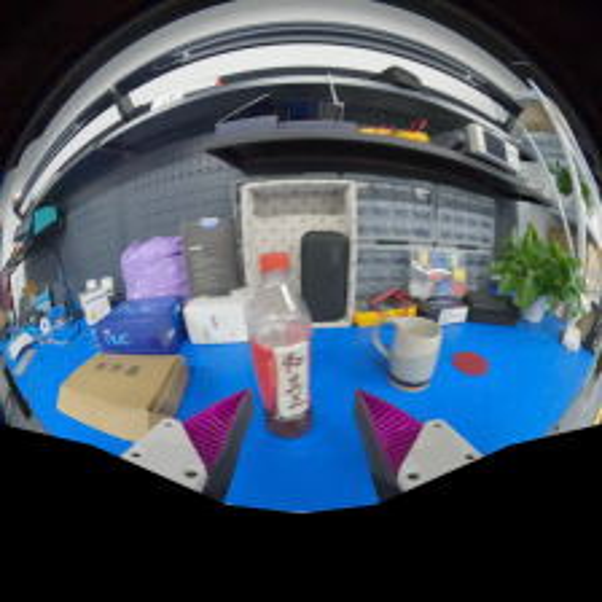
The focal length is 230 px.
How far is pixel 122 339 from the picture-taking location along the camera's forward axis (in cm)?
38.0

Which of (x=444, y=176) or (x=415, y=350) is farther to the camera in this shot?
(x=444, y=176)

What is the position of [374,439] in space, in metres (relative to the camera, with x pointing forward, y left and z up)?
(0.088, -0.032, -0.062)

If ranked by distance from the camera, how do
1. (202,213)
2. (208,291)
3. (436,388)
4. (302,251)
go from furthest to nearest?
(202,213) > (208,291) > (302,251) > (436,388)

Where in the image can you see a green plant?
[541, 275]

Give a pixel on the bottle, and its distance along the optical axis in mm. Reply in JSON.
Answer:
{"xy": [280, 345], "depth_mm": 215}

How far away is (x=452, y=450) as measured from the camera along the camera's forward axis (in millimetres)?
62

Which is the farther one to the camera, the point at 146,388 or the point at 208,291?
the point at 208,291

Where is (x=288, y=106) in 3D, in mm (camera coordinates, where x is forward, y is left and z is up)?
(470, 37, 525)

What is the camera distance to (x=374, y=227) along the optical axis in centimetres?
58.3

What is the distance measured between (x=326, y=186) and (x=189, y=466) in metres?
0.532

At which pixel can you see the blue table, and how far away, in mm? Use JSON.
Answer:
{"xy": [323, 458], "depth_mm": 237}

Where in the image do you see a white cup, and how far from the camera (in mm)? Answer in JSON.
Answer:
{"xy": [412, 350], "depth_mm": 313}

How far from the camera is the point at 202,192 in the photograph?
67.7cm

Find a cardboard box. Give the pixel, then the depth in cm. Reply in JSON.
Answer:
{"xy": [122, 393], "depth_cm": 23.5}

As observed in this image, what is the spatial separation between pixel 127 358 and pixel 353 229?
52.5 cm

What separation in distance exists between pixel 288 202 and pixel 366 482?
57.0 centimetres

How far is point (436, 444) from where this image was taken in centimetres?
6.9

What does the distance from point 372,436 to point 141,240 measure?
0.952 m

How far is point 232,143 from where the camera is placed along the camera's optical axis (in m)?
0.389

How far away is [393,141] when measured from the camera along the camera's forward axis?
383 mm

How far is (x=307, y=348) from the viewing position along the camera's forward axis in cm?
23.7
